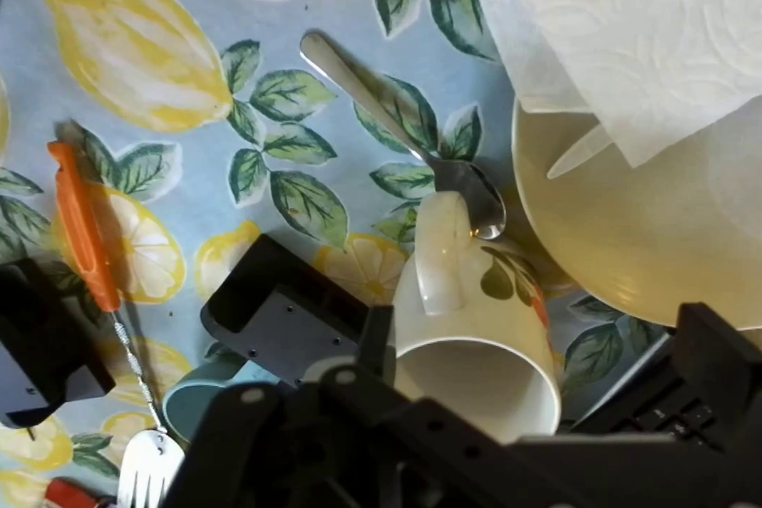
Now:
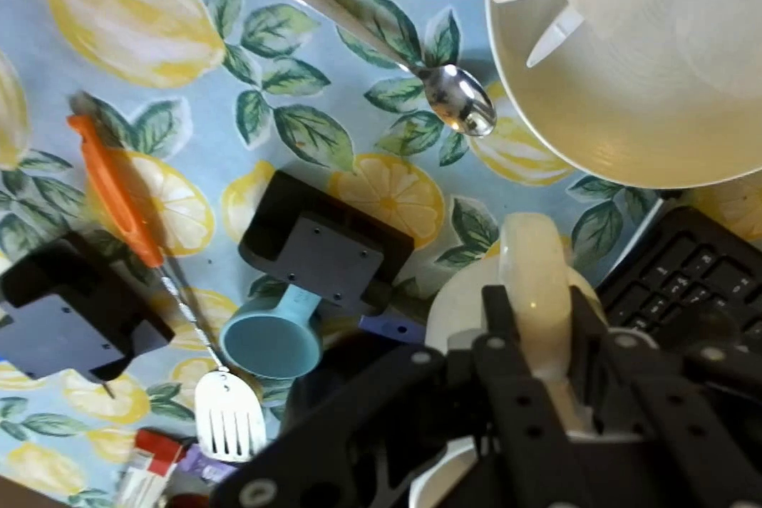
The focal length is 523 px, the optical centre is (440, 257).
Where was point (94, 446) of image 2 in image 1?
[1, 488]
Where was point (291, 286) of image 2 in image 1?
[250, 362]
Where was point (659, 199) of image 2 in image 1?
[665, 333]
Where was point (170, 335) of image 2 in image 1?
[110, 385]
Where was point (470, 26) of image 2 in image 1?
[493, 127]
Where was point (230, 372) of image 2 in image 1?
[168, 434]
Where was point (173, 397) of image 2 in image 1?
[100, 450]
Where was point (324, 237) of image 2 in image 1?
[297, 317]
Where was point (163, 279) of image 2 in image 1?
[115, 325]
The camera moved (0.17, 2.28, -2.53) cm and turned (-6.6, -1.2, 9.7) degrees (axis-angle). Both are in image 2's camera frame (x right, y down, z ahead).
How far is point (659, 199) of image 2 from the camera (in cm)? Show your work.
In image 1: (665, 333)
Lens distortion: small
With the camera's turn undone = (665, 333) rotated by (6.6, 1.2, -9.7) degrees = (681, 233)
Parallax in y = 233 - 199 = 34 px
Pixels from centre = 233 - 257 = -24 px
Depth = (focal length * move down - pixels from centre * move ahead) / parallax = (523 * 2.28 - (-24) * (-2.53)) / 34 = (1192.44 - 60.72) / 34 = 1131.72 / 34 = 33.3 cm
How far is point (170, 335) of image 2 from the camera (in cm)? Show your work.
In image 1: (110, 385)
Lens distortion: small
With the camera's turn undone = (110, 385) rotated by (6.6, 1.2, -9.7) degrees = (154, 372)
Parallax in y = 372 - 335 = 37 px
Pixels from centre = 372 - 257 = 115 px
Depth = (focal length * move down - pixels from centre * move ahead) / parallax = (523 * 2.28 - 115 * (-2.53)) / 37 = (1192.44 - (-290.95)) / 37 = 1483.39 / 37 = 40.1 cm
